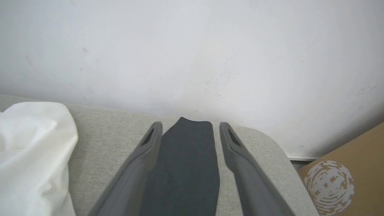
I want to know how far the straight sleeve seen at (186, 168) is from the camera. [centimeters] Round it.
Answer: 22 centimeters or so.
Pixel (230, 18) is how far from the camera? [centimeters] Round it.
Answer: Approximately 27 centimeters.
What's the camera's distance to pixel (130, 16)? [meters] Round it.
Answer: The camera is 0.26 meters from pixel (130, 16).
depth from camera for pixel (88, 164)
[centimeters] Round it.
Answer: Estimated at 18 centimeters.
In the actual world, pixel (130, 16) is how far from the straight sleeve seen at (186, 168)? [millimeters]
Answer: Best guess: 282 millimeters.
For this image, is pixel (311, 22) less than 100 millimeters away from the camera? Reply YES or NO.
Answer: NO
